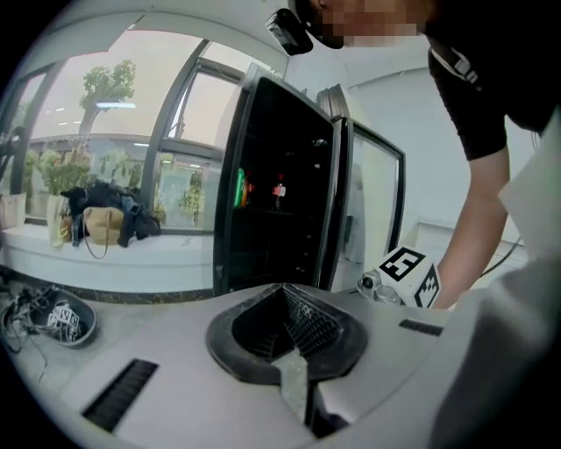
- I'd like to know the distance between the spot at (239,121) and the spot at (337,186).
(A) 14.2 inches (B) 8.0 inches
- (A) 14.2 inches
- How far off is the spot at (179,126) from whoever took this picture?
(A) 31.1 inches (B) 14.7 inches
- (A) 31.1 inches
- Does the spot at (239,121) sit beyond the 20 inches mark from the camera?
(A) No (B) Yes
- (A) No
